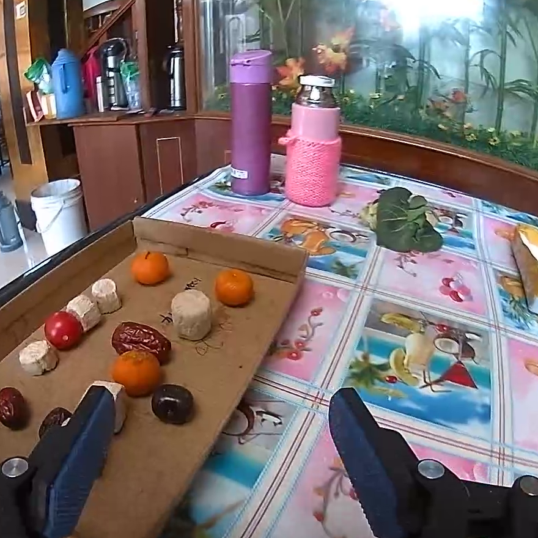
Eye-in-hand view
### If the pink knitted flask were laid flat and centered on top of the smooth dark round fruit near (173,404), would it overhang the edges?
yes

### By the rule that equal-sized things look smaller with distance, which of two equal-sized objects at these positions would seem smallest, the purple bottle near (251,70) or the smooth dark round fruit near (173,404)?
the purple bottle

### If the smooth dark round fruit near (173,404) were shoved sideways into the pink knitted flask, which side of the smooth dark round fruit near (173,404) would take the hit, left or right, as the camera sees it?
right

### Would the purple bottle near (251,70) need a longer hook than the smooth dark round fruit near (173,404) to pull it in to the camera?
yes

### Lit by the same flash from equal distance, which of the smooth dark round fruit near (173,404) or the pink knitted flask would block more of the light?
the pink knitted flask

### To crop the smooth dark round fruit near (173,404) out of this picture while leaving the pink knitted flask in, which edge, left or right, should the crop come from?
left

